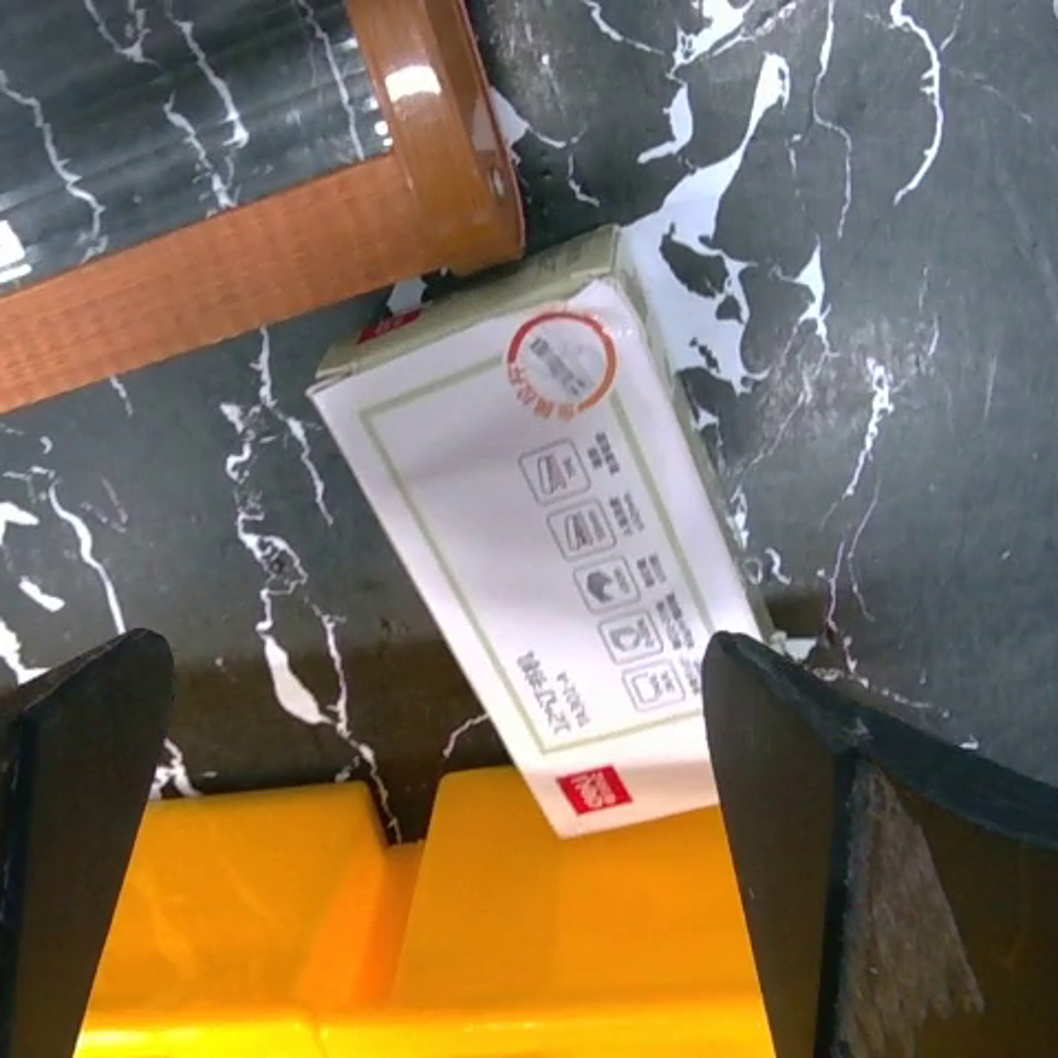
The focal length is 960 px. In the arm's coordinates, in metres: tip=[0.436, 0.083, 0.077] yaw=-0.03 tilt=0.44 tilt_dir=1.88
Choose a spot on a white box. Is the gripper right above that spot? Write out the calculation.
White box: at (501, 406)
Going straight down, the gripper lands at: (455, 574)
Gap right in the picture ≈ 0.008 m
Gap up in the picture ≈ 0.032 m
Picture right, in the arm's axes = (cos(yaw), sin(yaw)) = (cos(-0.03), sin(-0.03)) = (1.000, -0.030)
Picture up, in the arm's axes = (-sin(yaw), cos(yaw)) = (0.030, 1.000)
Move = gap right × picture right + gap up × picture up = 0.008 × (1.000, -0.030) + 0.032 × (0.030, 1.000) = (0.009, 0.032) m
New position = tip + move = (0.436, 0.083) + (0.009, 0.032) = (0.445, 0.115) m
Distance to move = √(0.009² + 0.032²) = 0.033 m
Lined up (within 0.02 m)? 0.033 ≥ 0.02, so no
